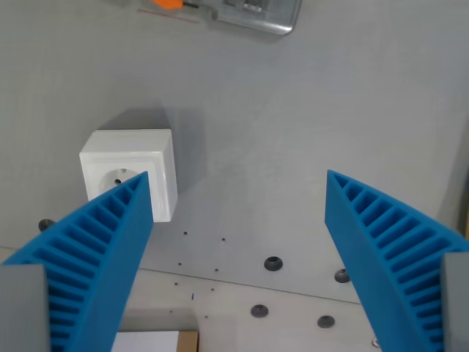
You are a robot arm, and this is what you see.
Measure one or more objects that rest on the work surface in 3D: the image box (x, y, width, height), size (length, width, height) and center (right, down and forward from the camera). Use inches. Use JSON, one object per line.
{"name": "white power socket", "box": [80, 129, 97, 93], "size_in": [2.5, 2.4, 1.9], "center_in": [-3.1, -0.1, 14.0]}

